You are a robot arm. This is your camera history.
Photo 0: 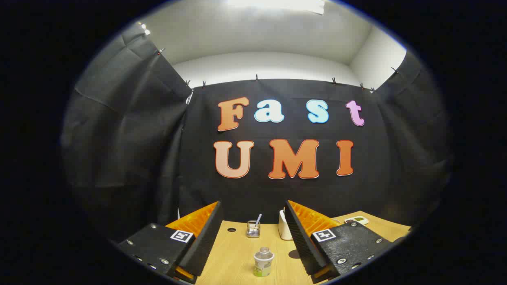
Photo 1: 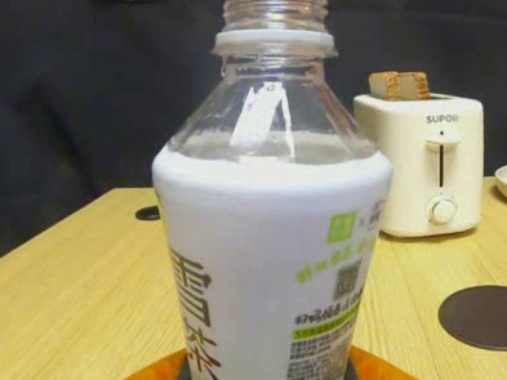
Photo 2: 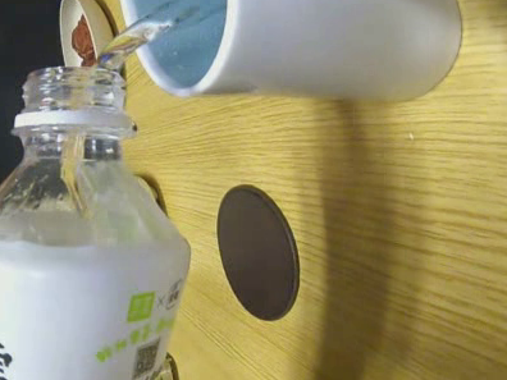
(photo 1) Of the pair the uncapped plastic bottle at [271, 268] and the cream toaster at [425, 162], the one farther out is the cream toaster.
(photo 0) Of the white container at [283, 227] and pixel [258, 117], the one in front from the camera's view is the white container at [283, 227].
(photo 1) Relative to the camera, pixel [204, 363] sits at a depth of 105 mm.
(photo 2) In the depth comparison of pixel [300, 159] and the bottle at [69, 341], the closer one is the bottle at [69, 341].
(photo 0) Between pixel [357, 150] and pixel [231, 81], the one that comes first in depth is pixel [357, 150].
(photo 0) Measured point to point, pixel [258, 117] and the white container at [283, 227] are 857 mm apart.
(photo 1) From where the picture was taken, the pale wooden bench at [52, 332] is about 299 mm away.
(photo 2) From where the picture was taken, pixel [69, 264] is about 70 mm away.
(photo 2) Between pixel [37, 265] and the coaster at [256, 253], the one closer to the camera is pixel [37, 265].
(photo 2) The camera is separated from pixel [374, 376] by 244 mm.
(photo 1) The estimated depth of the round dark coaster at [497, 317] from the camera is 269 mm.
